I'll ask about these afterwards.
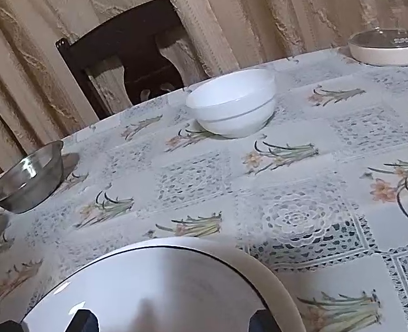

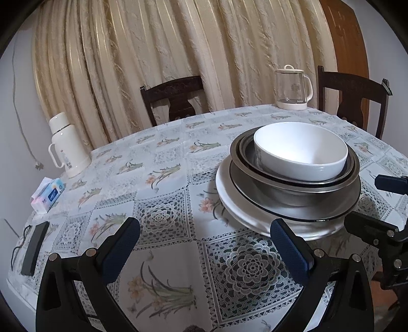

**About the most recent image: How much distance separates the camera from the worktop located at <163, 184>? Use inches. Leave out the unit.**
11

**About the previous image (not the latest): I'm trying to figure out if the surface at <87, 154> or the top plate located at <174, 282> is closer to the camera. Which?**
top plate located at <174, 282>

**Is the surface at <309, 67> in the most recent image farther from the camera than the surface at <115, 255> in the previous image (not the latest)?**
yes

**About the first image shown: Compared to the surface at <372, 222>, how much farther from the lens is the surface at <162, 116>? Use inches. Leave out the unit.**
13

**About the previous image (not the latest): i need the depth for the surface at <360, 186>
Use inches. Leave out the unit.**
10

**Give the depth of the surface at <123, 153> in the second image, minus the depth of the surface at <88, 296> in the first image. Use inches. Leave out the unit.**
12

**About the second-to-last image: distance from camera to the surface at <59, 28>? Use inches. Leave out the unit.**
32

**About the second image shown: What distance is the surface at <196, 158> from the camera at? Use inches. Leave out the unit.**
13

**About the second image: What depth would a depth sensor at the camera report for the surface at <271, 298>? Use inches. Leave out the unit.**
4

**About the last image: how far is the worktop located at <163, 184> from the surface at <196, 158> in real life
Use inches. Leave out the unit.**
4

